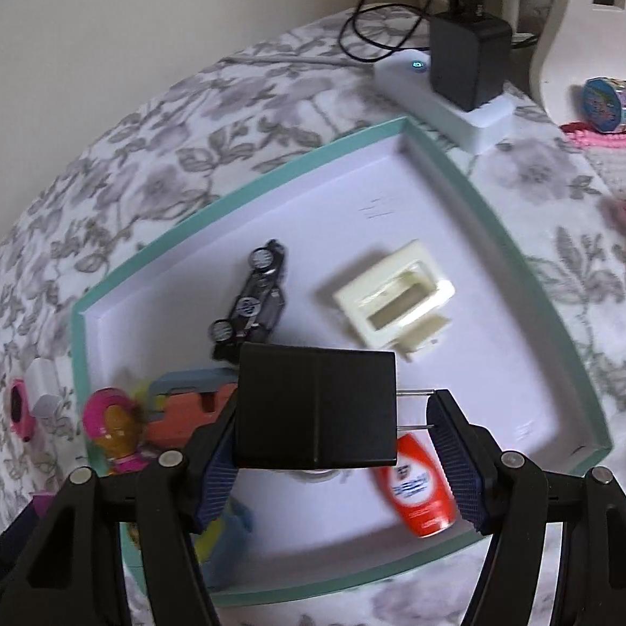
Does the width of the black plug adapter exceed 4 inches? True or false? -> False.
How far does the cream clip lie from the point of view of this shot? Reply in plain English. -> Its depth is about 6.3 inches.
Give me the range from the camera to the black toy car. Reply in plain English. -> Looks like 6.6 inches.
